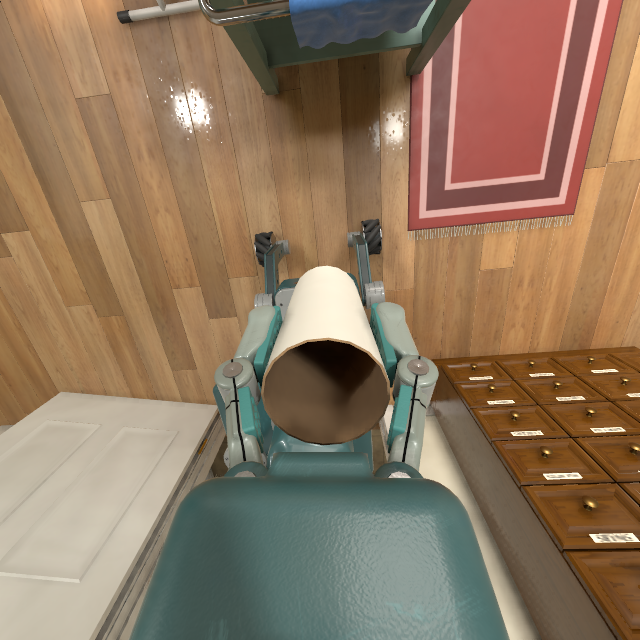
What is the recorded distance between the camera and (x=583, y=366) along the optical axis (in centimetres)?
117.7

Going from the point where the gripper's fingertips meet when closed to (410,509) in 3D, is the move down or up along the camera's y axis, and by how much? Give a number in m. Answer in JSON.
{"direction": "down", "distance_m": 0.029}

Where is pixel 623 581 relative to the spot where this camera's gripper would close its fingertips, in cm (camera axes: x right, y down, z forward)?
(58.9, 50.5, 43.2)

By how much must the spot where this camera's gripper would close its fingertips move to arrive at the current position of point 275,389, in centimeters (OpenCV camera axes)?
(-1.9, 2.1, -1.5)

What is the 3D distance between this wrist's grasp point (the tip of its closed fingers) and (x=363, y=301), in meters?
0.80

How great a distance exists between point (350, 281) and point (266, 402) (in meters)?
0.09

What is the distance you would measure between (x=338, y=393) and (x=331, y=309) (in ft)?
0.13

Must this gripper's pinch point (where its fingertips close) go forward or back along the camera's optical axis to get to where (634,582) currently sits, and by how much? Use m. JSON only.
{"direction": "forward", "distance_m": 0.429}

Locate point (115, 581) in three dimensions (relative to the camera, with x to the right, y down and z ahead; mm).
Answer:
(-615, 787, 852)

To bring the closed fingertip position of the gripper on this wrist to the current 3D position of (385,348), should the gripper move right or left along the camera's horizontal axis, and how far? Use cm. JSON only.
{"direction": "right", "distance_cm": 2.1}

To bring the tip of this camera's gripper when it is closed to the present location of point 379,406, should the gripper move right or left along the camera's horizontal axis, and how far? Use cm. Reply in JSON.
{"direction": "right", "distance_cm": 1.8}

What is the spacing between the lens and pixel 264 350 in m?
0.10

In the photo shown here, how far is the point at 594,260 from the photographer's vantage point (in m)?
1.21

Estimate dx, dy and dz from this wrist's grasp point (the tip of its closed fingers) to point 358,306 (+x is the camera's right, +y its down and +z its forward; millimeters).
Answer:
(15, -11, 5)

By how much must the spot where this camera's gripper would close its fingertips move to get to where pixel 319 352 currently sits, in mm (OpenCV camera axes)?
(-3, 13, 37)

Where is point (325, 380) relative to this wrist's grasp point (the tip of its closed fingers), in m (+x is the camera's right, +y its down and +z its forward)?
(0.000, 0.024, 0.013)

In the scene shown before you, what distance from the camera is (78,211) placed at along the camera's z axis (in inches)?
48.01

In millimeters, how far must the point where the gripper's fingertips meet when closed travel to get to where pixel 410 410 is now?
50

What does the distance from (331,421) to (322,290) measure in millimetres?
56

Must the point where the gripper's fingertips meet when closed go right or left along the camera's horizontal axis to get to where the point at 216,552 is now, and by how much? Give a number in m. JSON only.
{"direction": "left", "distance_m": 0.020}
